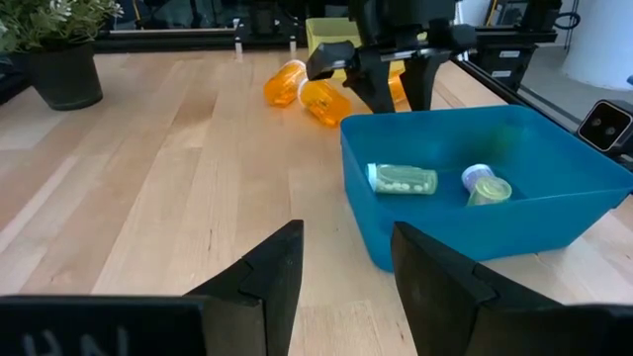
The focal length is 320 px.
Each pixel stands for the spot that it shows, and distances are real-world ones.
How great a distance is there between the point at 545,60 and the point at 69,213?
3622mm

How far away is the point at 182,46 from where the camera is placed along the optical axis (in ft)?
2.084

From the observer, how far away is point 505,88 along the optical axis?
0.492 m

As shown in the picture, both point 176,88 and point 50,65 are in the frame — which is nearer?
point 50,65

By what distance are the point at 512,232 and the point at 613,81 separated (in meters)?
2.995

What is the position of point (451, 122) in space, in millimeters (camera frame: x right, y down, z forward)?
(124, -56, 299)

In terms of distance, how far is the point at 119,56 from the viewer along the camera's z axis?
603 mm

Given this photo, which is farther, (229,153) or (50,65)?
(50,65)

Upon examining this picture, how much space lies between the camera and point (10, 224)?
0.865 feet

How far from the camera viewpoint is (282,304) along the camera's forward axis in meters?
0.075

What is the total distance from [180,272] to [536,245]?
262mm

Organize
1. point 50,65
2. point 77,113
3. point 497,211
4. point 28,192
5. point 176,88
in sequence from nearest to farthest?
point 497,211, point 28,192, point 50,65, point 77,113, point 176,88

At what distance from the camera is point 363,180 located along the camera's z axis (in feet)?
0.710

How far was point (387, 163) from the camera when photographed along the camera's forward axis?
0.310 metres

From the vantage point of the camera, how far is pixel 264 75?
1.767 ft

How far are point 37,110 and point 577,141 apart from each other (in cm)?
61.1

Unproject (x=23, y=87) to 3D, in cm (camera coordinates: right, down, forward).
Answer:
(-44.1, -14.0, 47.3)

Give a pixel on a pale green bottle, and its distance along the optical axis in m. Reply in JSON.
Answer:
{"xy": [405, 178], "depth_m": 0.291}
